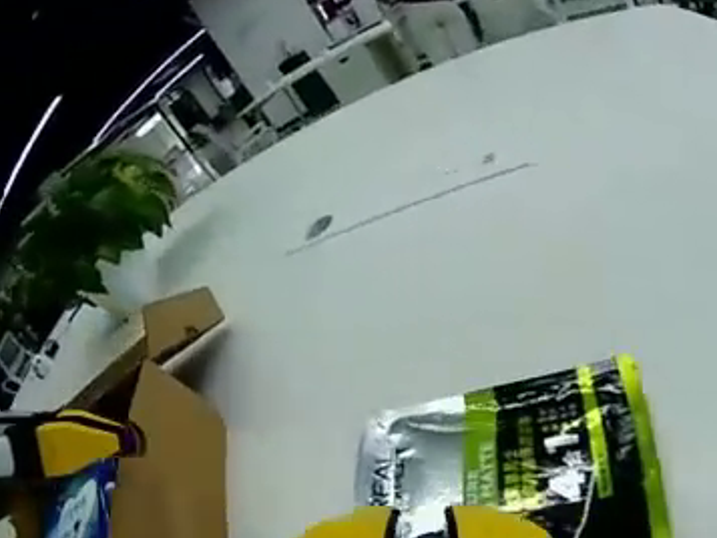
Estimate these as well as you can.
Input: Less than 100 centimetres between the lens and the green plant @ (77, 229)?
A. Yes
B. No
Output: A.
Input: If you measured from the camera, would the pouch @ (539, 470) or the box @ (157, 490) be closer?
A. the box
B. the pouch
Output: B.
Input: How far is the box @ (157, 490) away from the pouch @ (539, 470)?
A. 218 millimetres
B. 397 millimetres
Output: A.
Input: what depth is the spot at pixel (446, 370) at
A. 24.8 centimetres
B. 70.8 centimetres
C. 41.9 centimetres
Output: A.
